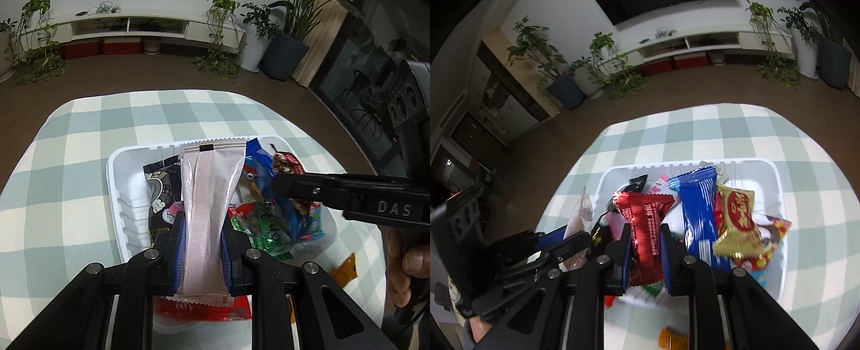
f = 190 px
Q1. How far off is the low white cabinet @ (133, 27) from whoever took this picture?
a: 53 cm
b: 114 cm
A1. b: 114 cm

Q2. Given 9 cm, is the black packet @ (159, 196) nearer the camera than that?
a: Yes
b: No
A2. b: No

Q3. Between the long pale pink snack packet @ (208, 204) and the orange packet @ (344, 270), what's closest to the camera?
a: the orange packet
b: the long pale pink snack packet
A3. b: the long pale pink snack packet

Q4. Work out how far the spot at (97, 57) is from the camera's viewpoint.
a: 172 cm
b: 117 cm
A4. b: 117 cm

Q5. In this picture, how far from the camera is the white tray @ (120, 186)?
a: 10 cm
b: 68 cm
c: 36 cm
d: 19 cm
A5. d: 19 cm

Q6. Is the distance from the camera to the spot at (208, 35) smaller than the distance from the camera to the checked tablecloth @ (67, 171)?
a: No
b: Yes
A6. a: No

